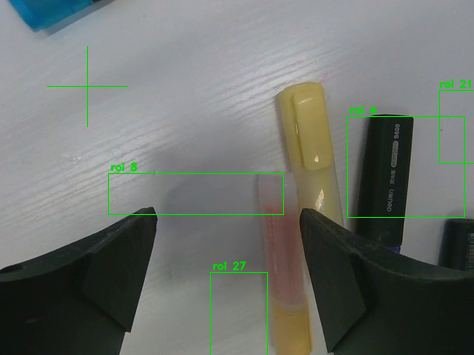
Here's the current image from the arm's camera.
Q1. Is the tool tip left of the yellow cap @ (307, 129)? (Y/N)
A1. Y

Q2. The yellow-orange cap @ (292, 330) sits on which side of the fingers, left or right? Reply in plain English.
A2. My answer: right.

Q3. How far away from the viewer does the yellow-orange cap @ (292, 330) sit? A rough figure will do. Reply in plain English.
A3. The yellow-orange cap @ (292, 330) sits about 164 mm away.

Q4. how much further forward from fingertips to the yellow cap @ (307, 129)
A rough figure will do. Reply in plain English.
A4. 30 mm or so.

